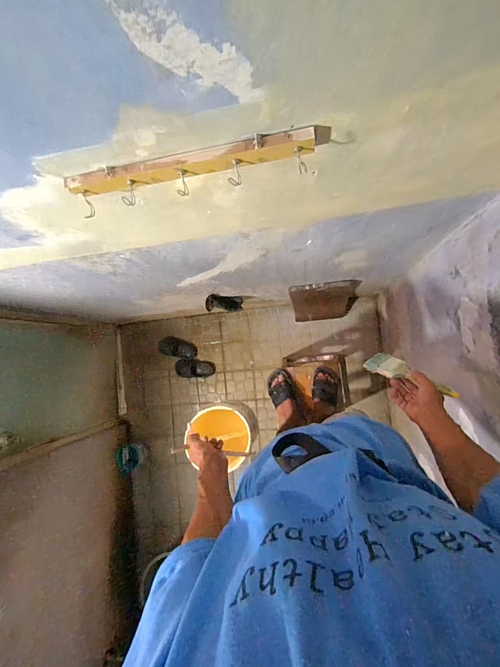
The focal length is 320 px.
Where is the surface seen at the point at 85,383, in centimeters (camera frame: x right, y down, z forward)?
(-105.6, 31.9, 209.7)

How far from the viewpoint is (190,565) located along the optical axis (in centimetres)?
33.5

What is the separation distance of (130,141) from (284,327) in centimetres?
176.7

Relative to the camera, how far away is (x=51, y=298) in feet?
5.337

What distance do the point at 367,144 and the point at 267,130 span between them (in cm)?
17.1

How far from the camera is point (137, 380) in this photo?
7.684 ft

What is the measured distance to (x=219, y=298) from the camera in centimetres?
161.7

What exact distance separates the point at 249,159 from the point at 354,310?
1.690 meters

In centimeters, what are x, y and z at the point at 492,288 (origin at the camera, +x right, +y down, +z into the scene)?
(59.2, -11.1, 77.9)

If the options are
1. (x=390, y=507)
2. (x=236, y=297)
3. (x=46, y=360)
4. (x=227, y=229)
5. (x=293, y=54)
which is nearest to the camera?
(x=390, y=507)

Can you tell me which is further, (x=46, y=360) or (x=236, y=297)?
(x=46, y=360)

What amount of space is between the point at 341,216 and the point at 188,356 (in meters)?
1.682

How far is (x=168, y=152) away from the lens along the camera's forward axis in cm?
46.8

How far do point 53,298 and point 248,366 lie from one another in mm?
1208

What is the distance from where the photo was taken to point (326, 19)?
0.305 meters

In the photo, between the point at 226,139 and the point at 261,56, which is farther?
the point at 226,139

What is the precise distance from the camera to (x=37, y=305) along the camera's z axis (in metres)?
1.638

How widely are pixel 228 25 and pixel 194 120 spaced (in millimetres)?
133

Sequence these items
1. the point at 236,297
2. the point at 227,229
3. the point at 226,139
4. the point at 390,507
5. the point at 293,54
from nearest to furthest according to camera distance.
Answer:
the point at 390,507 → the point at 293,54 → the point at 226,139 → the point at 227,229 → the point at 236,297

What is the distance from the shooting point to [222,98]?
388 mm

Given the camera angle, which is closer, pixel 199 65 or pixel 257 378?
pixel 199 65

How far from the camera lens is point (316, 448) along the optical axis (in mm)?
479

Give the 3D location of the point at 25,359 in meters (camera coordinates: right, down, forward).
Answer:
(-1.188, 0.134, 1.735)
